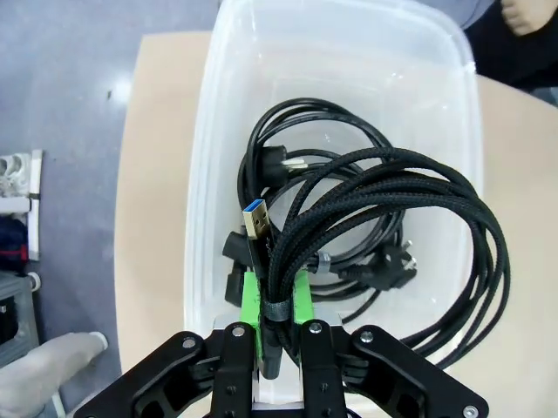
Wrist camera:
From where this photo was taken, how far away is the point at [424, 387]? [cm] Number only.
7
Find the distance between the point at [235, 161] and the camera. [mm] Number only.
306
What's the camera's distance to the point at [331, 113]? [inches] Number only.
11
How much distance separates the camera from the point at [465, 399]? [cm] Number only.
7
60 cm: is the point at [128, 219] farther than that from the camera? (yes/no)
No.
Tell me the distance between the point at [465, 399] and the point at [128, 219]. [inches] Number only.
13
